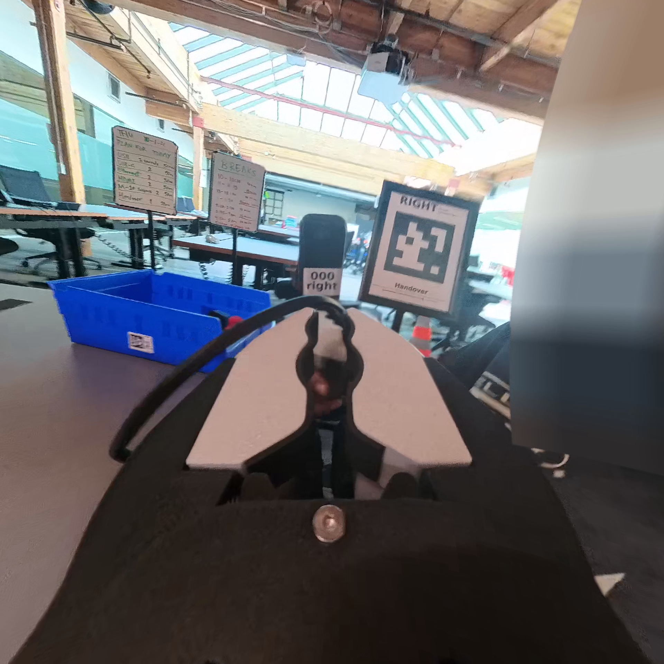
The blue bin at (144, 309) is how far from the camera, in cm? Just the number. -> 41.6
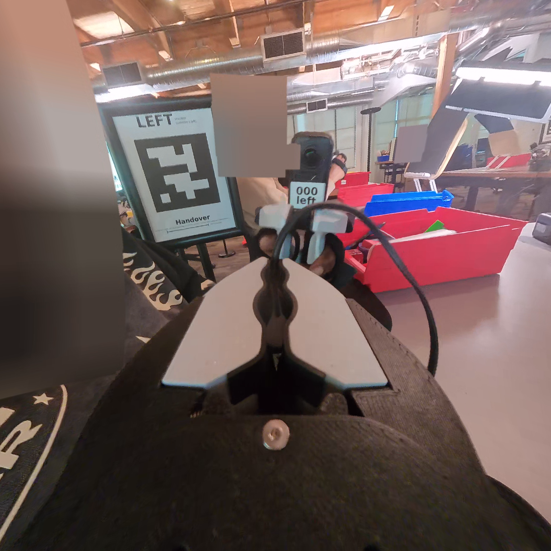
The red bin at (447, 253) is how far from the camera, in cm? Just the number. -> 41.0
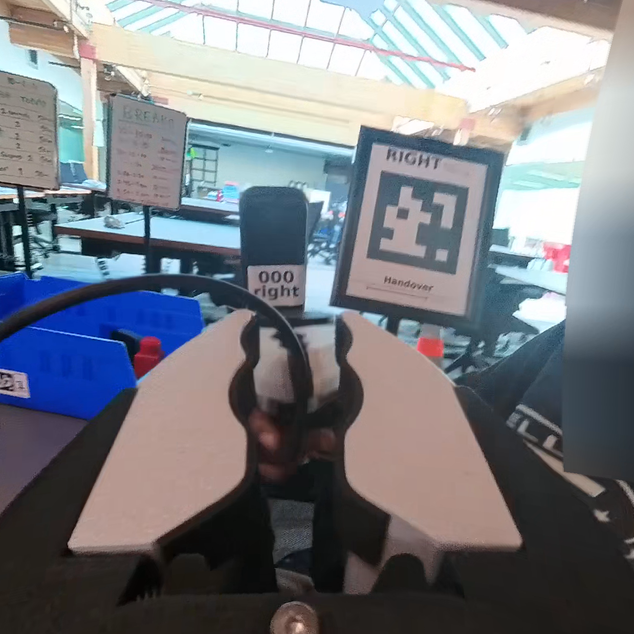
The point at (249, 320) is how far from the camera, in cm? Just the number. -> 11.8
